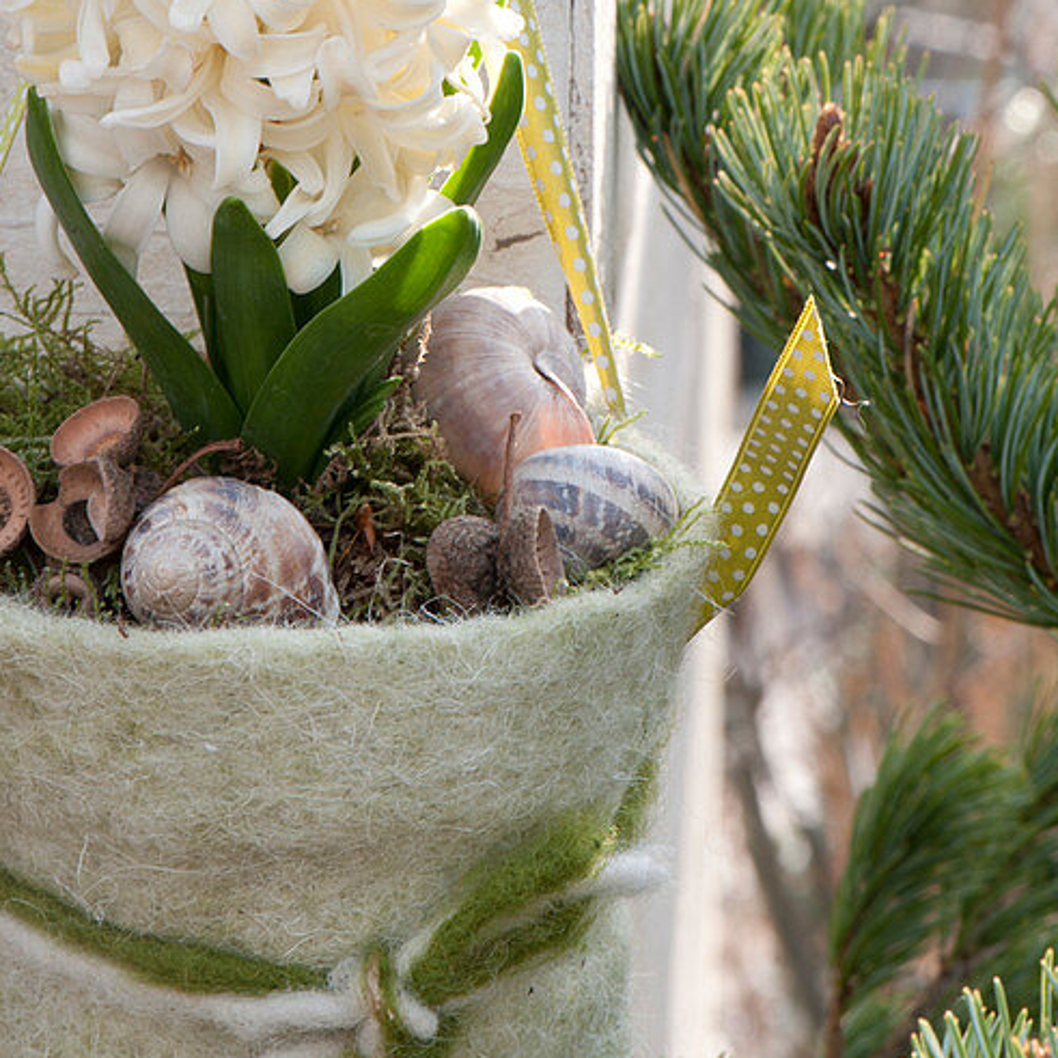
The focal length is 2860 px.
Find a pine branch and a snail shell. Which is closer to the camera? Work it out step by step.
Pine branch: at (862, 212), depth ≈ 56.5 cm
Snail shell: at (227, 561), depth ≈ 43.7 cm
Depths: 43.7 < 56.5
Answer: snail shell
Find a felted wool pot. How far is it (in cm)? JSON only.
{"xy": [261, 867], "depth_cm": 44.7}
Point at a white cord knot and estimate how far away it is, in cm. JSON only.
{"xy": [373, 1007], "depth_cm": 45.2}
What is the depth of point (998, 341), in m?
0.568
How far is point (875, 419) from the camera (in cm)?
57.4
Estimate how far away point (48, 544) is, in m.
0.461
